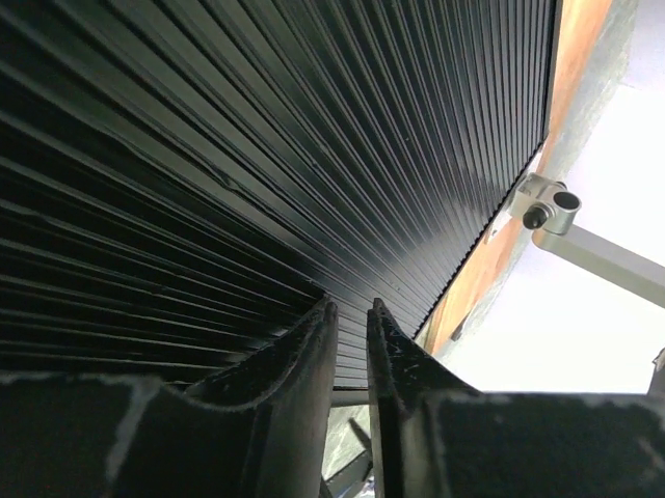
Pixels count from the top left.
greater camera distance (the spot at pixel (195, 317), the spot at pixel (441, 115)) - the spot at pixel (441, 115)
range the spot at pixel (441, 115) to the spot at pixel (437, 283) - 12.1 cm
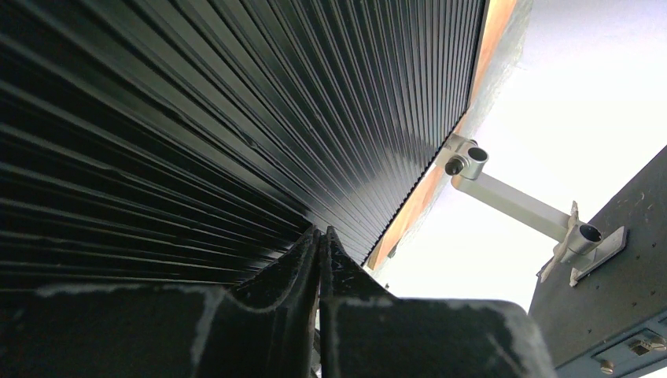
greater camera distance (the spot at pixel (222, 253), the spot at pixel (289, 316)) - the spot at pixel (222, 253)
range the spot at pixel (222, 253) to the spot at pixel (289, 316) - 5.0 cm
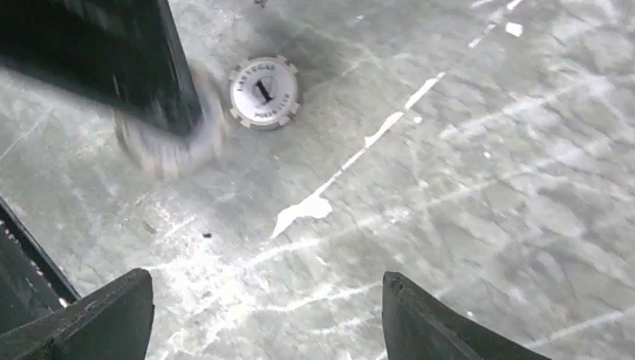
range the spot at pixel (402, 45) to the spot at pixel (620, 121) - 10.5 cm
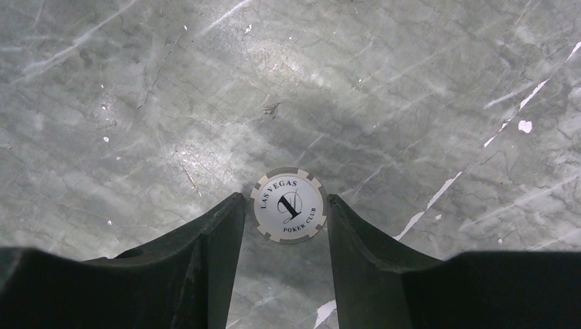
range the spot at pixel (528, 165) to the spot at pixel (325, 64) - 11.4 cm
